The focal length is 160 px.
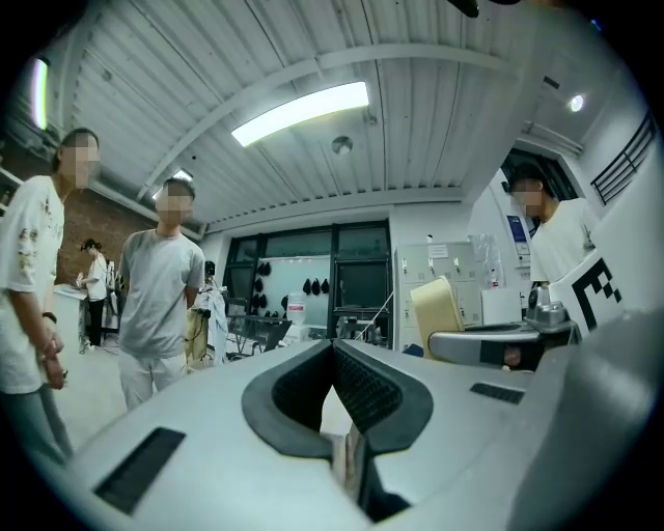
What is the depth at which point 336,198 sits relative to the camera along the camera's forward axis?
9.874 ft

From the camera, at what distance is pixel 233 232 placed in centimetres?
392.8

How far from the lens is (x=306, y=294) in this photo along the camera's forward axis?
314.9cm

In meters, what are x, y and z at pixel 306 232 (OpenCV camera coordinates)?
(-0.637, -0.758, 3.649)

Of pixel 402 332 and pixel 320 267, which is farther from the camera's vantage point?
pixel 320 267

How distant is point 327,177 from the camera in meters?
2.529

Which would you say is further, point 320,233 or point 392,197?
point 320,233

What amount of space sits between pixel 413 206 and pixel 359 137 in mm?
1616

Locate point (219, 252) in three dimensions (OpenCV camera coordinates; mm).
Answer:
(-3184, -340, 3824)

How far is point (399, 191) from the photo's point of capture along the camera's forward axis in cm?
268.1

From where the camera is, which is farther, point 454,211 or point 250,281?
point 250,281

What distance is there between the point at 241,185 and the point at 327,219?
186.2 centimetres

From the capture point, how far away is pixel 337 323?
287.7 cm

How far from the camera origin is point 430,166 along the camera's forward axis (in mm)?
2077

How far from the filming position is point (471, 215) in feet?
7.628

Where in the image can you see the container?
[439, 306]

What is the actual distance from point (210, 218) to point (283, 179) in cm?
287.9

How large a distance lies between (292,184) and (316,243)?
1.389 m
